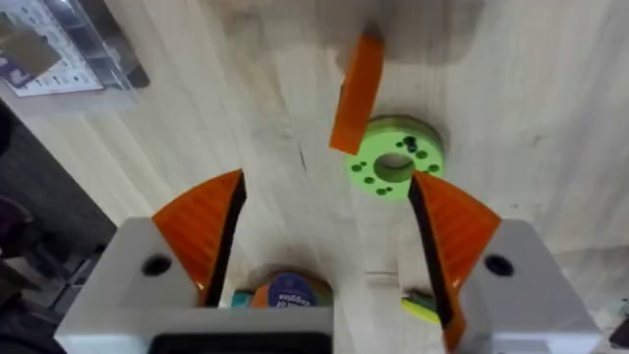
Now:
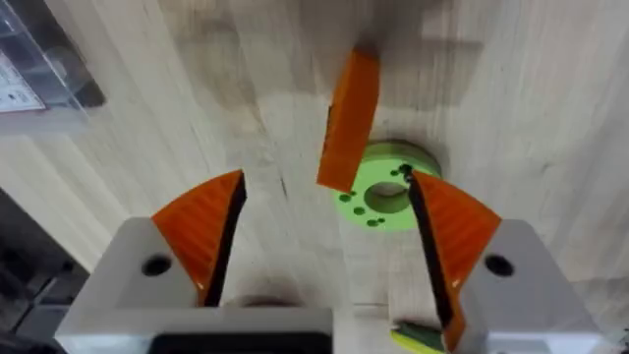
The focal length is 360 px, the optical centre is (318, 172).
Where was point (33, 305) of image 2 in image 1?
[69, 284]
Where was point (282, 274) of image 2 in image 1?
[301, 243]
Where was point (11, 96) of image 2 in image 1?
[75, 78]
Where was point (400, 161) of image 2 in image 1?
[404, 134]
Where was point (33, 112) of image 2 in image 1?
[93, 92]
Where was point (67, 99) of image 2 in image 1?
[120, 81]
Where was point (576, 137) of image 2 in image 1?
[563, 111]
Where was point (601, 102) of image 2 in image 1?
[585, 79]
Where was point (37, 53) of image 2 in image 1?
[98, 41]
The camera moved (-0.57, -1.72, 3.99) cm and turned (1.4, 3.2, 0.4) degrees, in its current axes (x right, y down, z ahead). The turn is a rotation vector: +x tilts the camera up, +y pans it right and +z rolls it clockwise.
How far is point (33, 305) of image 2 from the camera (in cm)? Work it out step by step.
Same point in image 1: (69, 284)
Lens distortion: small
Without the rotation = (69, 284) rotated by (-1.4, -3.2, -0.4) degrees = (37, 301)
Shift in x = 37 - 33 = 4 px, too small to triangulate
Estimated depth ~ 246.1 cm
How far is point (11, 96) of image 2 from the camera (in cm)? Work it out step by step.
Same point in image 1: (75, 78)
Lens distortion: small
Without the rotation = (75, 78) rotated by (-1.4, -3.2, -0.4) degrees = (46, 86)
Shift in x = 46 - 11 = 35 px
Pixels from centre = 46 - 318 = -272 px
Depth = (focal length * move right - pixels from centre * move ahead) / shift = (360 * (-0.57) - (-272) * 3.99) / 35 = (-205.2 - (-1085.28)) / 35 = 880.08 / 35 = 25.1 cm
